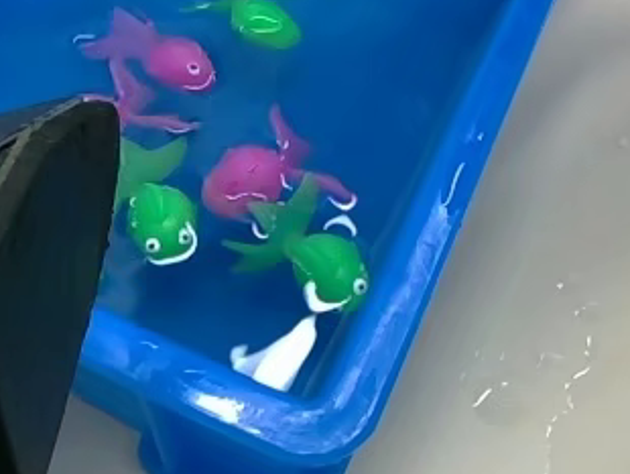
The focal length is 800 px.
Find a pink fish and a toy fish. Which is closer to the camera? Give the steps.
Pink fish: at (175, 62), depth ≈ 23.8 cm
Toy fish: at (159, 210), depth ≈ 20.4 cm
Comparison: 20.4 < 23.8
Answer: toy fish
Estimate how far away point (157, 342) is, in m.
0.142
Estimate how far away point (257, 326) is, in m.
0.207
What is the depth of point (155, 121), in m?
0.232
